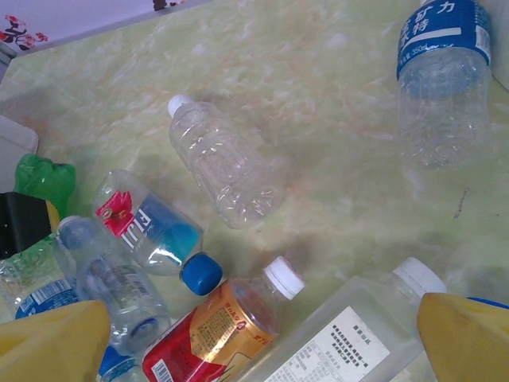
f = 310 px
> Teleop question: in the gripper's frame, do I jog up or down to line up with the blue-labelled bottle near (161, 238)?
Move the gripper down.
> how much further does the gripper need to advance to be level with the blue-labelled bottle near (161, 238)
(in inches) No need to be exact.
Approx. 6 inches.
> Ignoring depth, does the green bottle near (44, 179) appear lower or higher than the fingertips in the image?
In the image, the green bottle near (44, 179) appears higher than the fingertips.
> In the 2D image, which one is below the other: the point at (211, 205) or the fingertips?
The fingertips appear below the point at (211, 205) in the 2D image.
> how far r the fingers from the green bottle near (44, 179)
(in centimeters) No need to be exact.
37 centimeters, roughly.
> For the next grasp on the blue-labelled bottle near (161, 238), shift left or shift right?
That's left.
